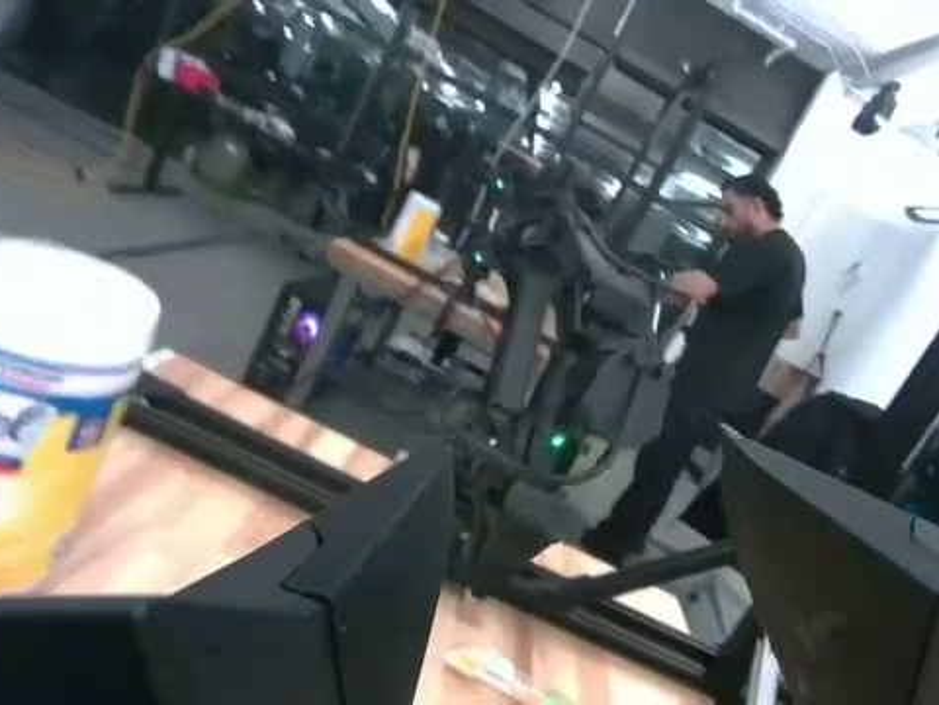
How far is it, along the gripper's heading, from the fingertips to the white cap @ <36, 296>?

Looks like 242 millimeters.

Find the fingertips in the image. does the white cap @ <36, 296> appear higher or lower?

The white cap @ <36, 296> is higher in the image.

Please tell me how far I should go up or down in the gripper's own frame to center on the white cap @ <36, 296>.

You'd move 31 millimeters down.

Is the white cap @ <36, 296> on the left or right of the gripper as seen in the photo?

Should be left.

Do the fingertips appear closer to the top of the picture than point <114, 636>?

Yes.

